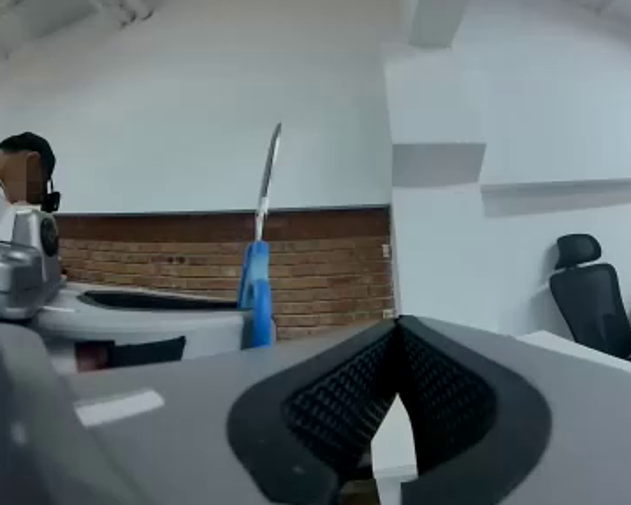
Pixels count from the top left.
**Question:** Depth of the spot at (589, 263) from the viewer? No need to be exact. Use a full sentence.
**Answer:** The camera's distance to the spot at (589, 263) comes out to 1006 mm.

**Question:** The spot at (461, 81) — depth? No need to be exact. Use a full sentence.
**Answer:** Seen from the camera, the spot at (461, 81) lies at a depth of 860 mm.

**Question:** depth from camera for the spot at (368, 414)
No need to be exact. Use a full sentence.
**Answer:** In camera coordinates, the spot at (368, 414) has a depth of 92 mm.

